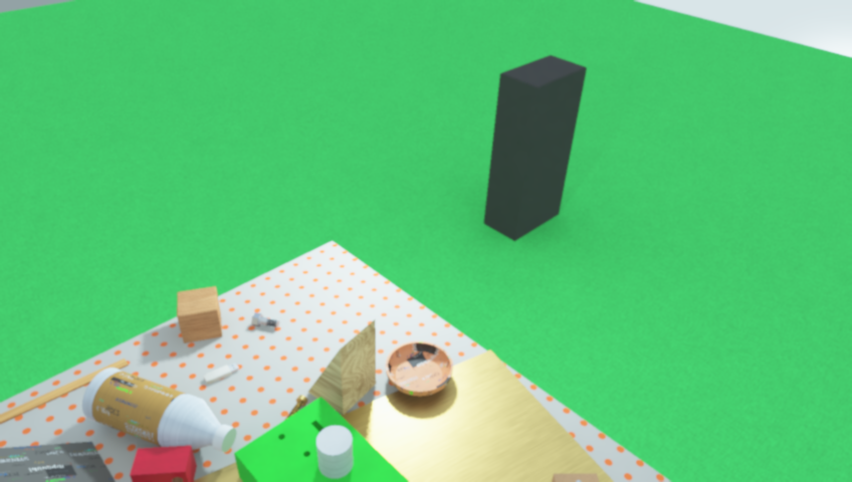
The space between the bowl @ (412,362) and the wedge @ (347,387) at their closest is 1.4 centimetres.
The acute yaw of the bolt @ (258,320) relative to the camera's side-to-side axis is 14 deg.
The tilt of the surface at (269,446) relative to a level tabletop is 0 deg.
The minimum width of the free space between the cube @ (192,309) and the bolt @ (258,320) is 4.4 centimetres.
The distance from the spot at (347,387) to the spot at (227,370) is 19.1 centimetres.
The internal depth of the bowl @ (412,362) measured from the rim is 2.0 centimetres.
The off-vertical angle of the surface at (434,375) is 90 deg.
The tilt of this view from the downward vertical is 54 deg.
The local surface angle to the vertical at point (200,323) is 0 deg.
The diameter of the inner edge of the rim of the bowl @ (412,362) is 8.9 centimetres.
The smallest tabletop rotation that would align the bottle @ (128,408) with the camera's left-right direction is 21 deg.
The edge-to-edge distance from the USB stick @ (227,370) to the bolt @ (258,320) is 7.7 centimetres.
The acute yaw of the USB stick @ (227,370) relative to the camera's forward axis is 53 deg.
